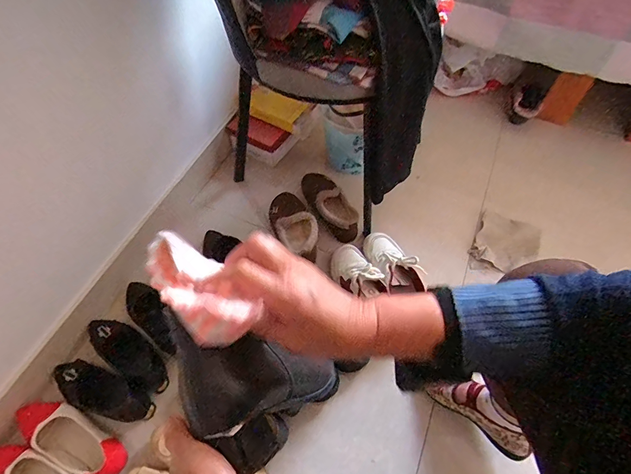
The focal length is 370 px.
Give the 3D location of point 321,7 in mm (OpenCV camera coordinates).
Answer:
(10, -367, 588)

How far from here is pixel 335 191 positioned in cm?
97.2

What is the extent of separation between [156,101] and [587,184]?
4.417 ft

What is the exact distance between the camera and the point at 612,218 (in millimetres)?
1271

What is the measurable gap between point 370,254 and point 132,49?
0.784 metres

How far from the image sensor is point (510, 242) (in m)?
0.957

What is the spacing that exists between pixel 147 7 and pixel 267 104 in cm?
36.1

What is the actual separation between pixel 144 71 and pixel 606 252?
1648 mm

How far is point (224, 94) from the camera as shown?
1.007 m

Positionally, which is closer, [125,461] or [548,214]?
[125,461]

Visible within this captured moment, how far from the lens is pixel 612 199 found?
1.221m

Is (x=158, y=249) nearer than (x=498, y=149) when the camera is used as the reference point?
Yes

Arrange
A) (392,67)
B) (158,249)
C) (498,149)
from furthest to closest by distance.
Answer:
(498,149), (392,67), (158,249)

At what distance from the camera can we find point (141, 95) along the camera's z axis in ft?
3.161

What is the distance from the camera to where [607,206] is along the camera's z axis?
1242 mm

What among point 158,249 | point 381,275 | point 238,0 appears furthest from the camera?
point 381,275

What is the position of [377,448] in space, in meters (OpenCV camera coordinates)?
(0.122, 0.417, 0.726)

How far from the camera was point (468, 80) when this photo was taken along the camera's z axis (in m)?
1.249

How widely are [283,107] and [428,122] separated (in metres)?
0.458

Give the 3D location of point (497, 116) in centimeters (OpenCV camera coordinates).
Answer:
(56.7, -37.6, 114.2)

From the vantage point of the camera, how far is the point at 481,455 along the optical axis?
2.321 feet

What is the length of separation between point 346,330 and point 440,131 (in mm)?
1019

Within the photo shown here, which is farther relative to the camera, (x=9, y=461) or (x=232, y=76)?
(x=232, y=76)
